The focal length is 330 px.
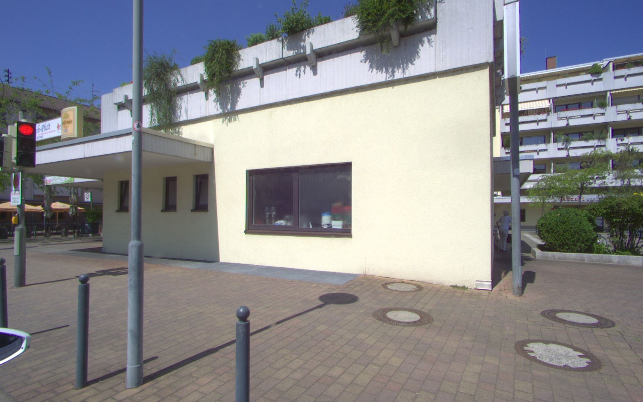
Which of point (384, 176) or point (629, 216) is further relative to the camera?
point (629, 216)

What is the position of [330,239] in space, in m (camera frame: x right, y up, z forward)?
(0.18, -0.69, 7.28)

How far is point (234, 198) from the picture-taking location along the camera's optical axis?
28.3 feet

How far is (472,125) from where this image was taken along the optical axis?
5973 mm

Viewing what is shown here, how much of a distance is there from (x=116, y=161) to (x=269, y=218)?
4729mm

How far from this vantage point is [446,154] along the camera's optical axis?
6.19 m

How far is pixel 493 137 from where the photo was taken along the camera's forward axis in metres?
5.92

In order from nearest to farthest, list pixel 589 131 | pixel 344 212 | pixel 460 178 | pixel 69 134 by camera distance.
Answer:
pixel 460 178 → pixel 344 212 → pixel 69 134 → pixel 589 131

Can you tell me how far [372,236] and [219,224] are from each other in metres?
4.31

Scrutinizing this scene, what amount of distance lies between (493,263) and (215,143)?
7.24m

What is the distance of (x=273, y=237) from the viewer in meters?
8.01

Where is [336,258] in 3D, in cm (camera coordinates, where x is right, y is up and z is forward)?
(31, -108, 717)

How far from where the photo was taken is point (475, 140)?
5961 mm

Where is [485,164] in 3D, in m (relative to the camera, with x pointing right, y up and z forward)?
(2.92, 0.73, 5.86)

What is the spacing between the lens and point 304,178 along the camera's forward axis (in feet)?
25.4

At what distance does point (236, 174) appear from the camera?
28.4 feet

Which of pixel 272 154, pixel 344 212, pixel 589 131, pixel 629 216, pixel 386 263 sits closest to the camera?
pixel 386 263

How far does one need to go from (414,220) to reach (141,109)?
200 inches

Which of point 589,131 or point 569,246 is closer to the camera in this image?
point 569,246

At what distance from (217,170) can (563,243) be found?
10.5 meters

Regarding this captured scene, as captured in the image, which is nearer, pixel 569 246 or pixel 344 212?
pixel 344 212

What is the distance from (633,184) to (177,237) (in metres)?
35.2

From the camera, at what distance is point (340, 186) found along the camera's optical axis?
7.36 metres
